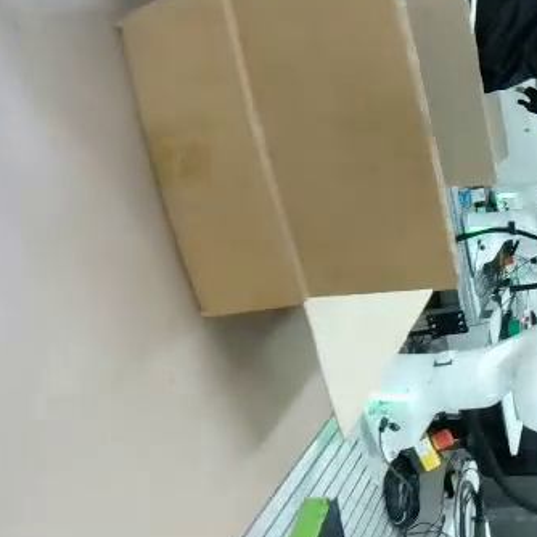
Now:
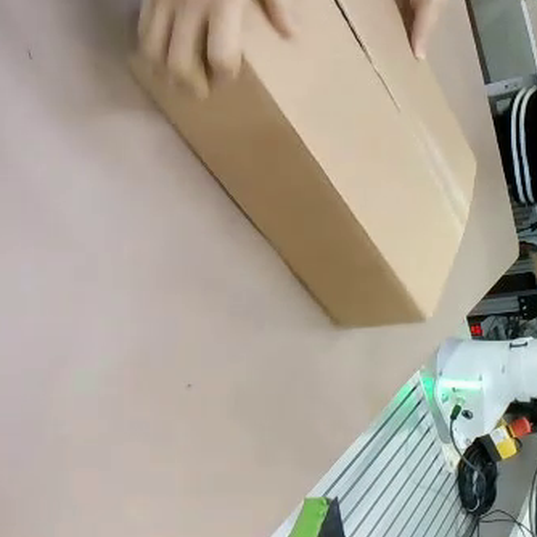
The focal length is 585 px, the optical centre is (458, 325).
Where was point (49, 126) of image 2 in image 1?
[37, 105]
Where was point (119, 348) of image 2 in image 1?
[98, 343]
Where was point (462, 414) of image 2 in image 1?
[389, 426]
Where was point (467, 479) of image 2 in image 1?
[393, 492]
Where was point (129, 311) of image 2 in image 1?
[107, 305]
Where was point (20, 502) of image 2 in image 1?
[2, 506]
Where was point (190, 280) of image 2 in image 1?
[163, 277]
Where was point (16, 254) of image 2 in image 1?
[1, 237]
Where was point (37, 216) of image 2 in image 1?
[23, 198]
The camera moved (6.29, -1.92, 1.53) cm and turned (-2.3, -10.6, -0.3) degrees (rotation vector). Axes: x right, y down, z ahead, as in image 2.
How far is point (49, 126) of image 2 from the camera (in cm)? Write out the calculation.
Same point in image 1: (37, 105)
Lens distortion: too large to triangulate
Depth by eye ~ 30.3 cm
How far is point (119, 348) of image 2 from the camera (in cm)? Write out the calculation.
Same point in image 1: (98, 343)
Lens distortion: too large to triangulate
Depth by eye ~ 35.7 cm
